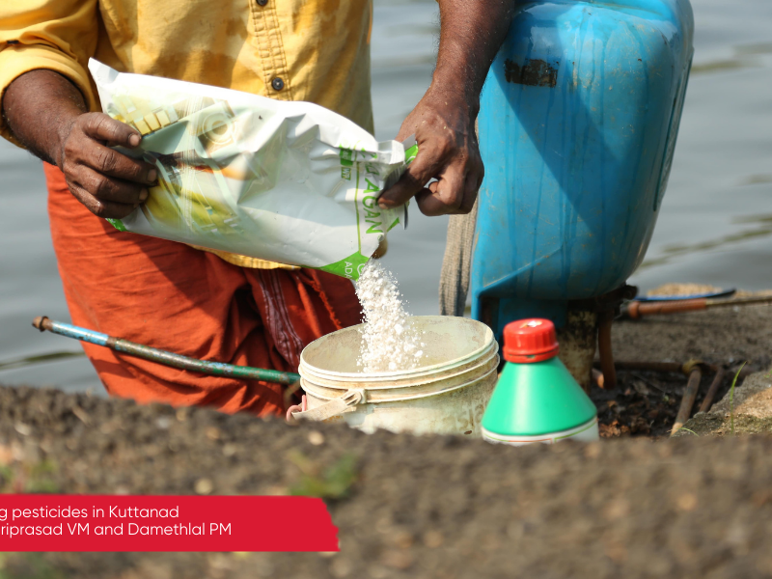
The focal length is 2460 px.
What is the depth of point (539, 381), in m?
2.039
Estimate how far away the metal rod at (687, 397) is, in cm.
255.7
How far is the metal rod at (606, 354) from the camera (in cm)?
261.5
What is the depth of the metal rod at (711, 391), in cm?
255.9
